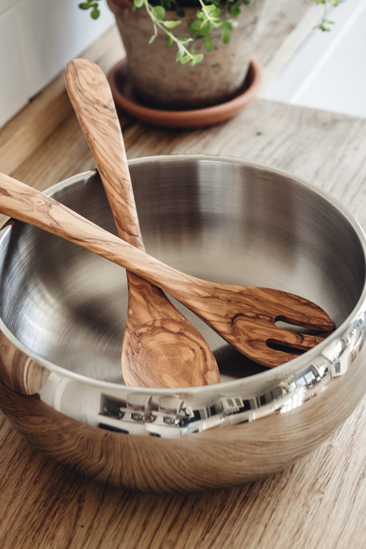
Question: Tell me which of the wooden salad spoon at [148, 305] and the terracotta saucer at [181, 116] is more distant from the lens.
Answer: terracotta saucer

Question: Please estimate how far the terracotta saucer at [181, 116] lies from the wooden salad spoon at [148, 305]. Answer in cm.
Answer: 29.9

